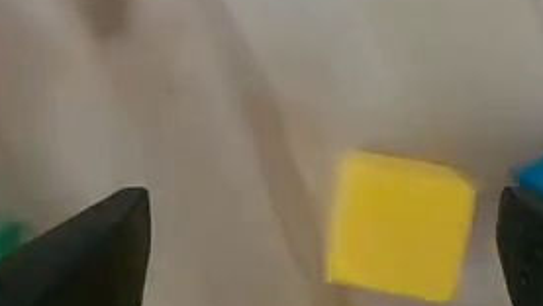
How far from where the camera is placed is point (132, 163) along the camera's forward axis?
0.186 meters

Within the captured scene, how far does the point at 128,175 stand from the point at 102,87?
1.05 inches

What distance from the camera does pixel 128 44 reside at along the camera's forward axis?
18.2 cm

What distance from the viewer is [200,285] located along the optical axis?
0.190m

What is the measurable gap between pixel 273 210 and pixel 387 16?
0.064m

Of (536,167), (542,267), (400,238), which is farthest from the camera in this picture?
(536,167)

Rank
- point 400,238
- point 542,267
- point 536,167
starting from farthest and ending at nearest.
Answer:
point 536,167, point 400,238, point 542,267

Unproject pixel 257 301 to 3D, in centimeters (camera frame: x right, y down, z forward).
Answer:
(-0.4, 4.3, 18.9)

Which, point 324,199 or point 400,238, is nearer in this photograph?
point 400,238

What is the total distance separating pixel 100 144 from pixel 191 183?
29 mm

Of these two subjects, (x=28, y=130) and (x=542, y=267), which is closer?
(x=542, y=267)

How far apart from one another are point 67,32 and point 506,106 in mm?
127

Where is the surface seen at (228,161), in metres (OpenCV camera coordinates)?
(-0.013, 0.002, 0.184)

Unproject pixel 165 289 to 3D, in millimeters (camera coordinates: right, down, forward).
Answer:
(-31, 40, 191)

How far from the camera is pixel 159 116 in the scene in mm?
184

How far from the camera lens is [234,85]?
0.181 m

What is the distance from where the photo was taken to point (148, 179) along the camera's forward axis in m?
0.186

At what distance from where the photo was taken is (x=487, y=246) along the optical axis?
0.183m

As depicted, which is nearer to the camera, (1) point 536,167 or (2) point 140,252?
(2) point 140,252

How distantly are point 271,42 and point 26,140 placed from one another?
7.8cm

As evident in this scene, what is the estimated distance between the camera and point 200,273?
189mm

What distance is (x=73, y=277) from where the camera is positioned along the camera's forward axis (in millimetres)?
74

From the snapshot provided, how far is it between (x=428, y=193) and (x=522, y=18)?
0.061m
